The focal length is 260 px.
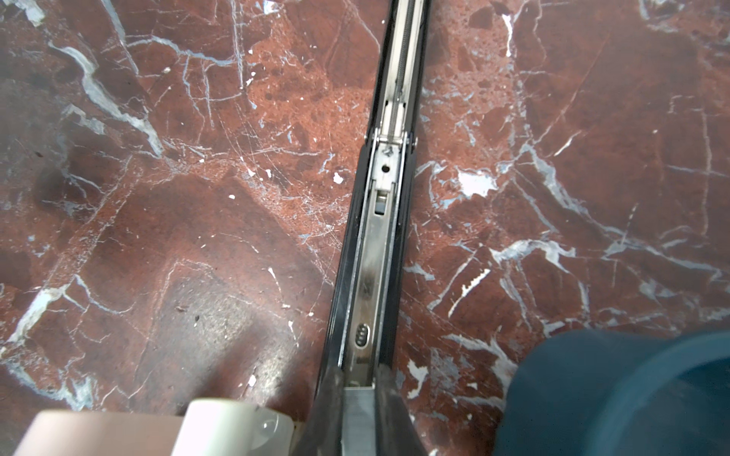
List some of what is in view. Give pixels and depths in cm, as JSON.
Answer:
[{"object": "dark blue dish", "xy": [592, 394], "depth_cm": 7.3}]

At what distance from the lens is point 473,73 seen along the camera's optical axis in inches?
6.07

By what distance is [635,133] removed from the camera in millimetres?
141

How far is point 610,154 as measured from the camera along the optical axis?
0.141 meters

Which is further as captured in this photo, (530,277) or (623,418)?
(530,277)

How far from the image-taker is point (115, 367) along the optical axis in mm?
146

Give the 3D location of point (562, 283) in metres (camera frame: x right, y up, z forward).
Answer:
(0.107, -0.026, 0.133)

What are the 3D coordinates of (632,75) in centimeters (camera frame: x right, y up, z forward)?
(15.8, 8.2, 14.6)

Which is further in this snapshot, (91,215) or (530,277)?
(91,215)

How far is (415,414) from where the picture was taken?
13.0 centimetres

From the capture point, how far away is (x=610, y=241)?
13.4cm

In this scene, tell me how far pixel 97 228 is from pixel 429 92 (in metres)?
0.219

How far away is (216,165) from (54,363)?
0.142 metres

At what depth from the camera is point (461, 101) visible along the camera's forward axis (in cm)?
15.2

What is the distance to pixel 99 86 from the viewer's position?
0.176 metres

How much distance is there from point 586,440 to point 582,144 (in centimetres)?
13.9

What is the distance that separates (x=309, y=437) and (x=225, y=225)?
0.123 m
